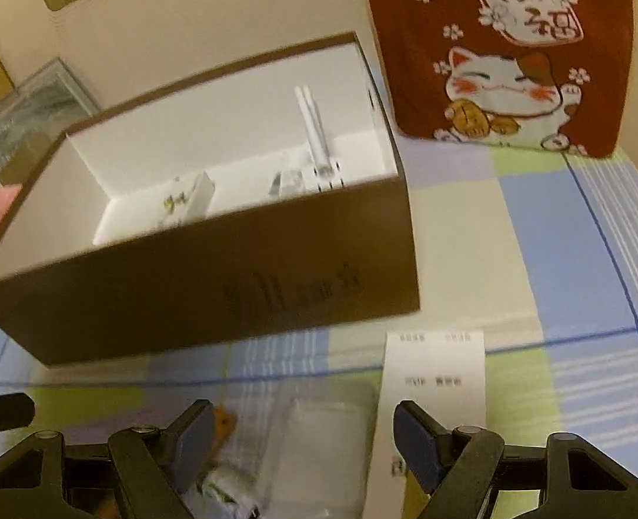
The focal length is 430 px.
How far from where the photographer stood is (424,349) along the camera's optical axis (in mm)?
239

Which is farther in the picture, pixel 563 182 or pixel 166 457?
pixel 563 182

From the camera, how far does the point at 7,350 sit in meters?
0.377

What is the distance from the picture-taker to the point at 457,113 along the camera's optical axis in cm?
38.7

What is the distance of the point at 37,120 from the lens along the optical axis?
0.528 m

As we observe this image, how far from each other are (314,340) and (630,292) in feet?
0.771

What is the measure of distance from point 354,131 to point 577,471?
0.425 meters

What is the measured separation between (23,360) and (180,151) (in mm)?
280

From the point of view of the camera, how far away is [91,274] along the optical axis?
25.1 cm

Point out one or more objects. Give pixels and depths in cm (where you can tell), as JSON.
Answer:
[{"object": "tall white carton", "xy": [433, 391], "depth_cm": 22.0}, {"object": "clear packet", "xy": [323, 461]}, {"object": "checked table", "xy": [628, 308], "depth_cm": 25.1}]

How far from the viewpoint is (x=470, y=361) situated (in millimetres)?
226

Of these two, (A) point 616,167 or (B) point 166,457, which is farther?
(A) point 616,167

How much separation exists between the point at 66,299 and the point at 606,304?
377 mm

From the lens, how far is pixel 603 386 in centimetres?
22.3

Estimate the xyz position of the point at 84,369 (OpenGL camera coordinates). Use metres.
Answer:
(-0.203, -0.091, -0.334)

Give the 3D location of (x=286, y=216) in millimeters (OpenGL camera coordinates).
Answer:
(-17, 22, -226)

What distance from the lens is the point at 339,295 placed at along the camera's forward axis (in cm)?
27.6

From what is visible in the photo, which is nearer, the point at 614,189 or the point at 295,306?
the point at 295,306
